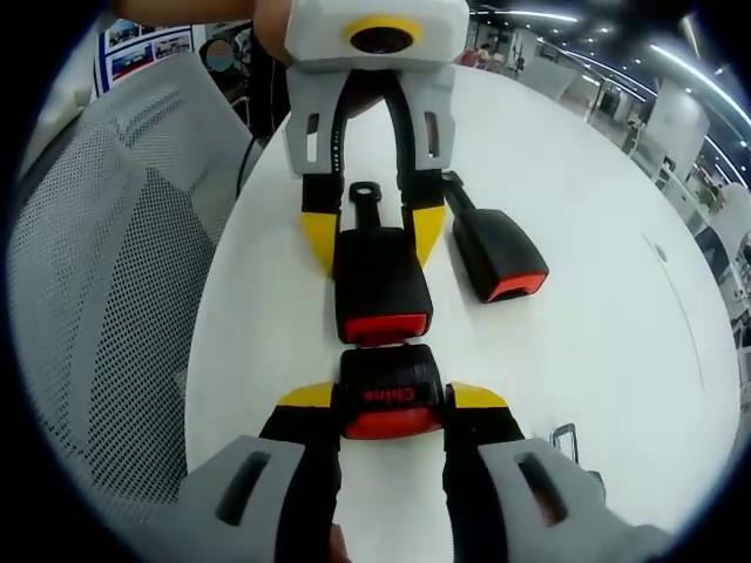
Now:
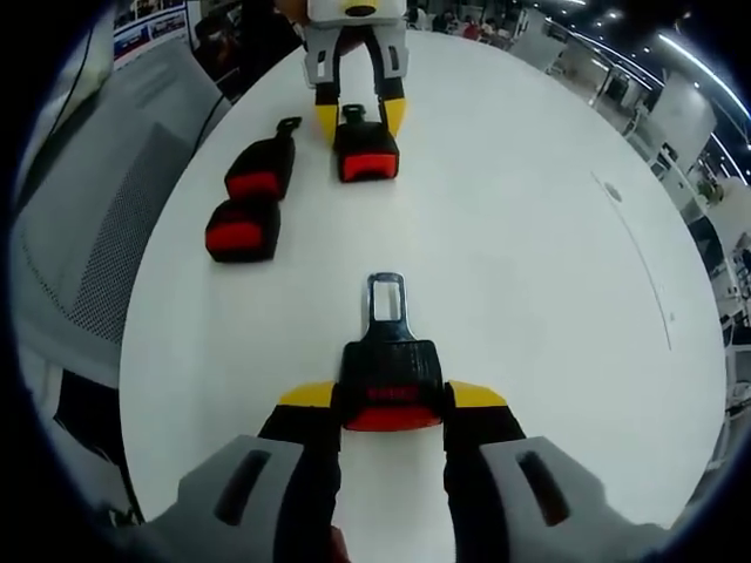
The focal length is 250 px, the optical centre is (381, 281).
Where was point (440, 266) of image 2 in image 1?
[575, 379]
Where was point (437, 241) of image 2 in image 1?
[569, 351]
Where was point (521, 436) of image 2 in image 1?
on the gripper
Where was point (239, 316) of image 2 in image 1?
[393, 486]
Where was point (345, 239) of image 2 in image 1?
[496, 368]
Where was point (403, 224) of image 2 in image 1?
[541, 337]
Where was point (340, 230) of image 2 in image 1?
[488, 356]
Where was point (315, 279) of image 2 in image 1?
hidden
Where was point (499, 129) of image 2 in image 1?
[576, 194]
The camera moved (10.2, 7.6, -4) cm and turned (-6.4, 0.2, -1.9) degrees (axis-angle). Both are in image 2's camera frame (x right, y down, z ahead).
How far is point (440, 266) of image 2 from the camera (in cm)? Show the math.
In image 1: (575, 379)
Lens distortion: too large to triangulate
Depth by eye ≈ 18.6 cm
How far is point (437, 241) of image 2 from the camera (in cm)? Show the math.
In image 1: (569, 351)
Lens distortion: too large to triangulate
Depth by eye ≈ 19.7 cm
